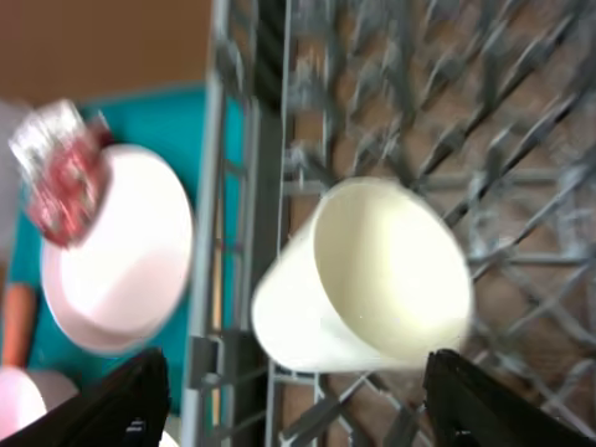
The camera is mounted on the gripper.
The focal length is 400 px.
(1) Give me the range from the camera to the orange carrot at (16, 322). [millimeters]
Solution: 404 mm
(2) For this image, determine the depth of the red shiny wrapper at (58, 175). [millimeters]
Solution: 368 mm
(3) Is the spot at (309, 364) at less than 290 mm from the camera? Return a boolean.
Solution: True
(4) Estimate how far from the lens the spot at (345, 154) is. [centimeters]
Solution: 30.7 cm
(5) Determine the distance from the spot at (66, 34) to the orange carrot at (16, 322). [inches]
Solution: 13.3 in
